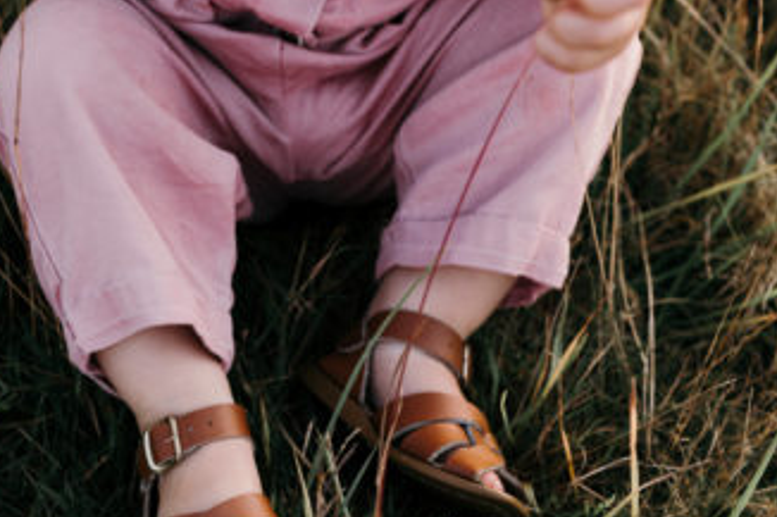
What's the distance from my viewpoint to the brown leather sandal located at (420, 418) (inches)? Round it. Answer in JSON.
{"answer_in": 28}
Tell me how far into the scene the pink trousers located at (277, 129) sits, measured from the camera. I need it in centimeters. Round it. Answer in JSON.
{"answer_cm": 73}
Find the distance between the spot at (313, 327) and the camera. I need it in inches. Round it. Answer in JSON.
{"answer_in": 31}
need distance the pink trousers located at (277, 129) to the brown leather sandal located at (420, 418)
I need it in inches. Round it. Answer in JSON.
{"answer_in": 6}
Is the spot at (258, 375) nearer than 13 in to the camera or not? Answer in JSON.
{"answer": false}
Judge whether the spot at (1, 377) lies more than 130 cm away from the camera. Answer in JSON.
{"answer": false}
